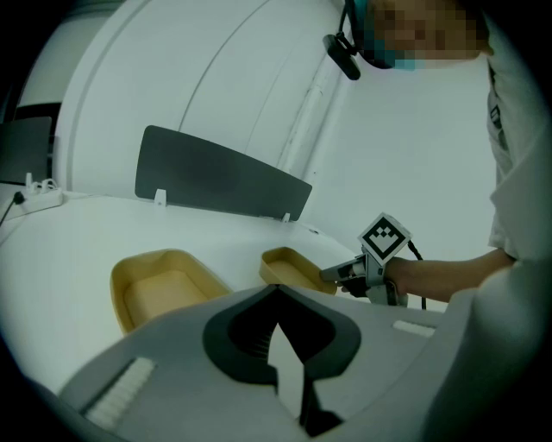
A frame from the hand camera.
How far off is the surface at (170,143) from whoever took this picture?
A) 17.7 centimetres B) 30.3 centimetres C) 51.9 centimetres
B

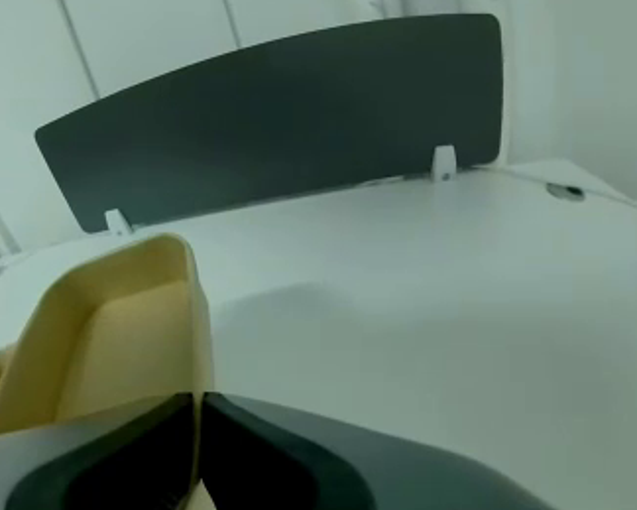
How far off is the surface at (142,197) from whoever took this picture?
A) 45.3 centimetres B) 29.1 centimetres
A

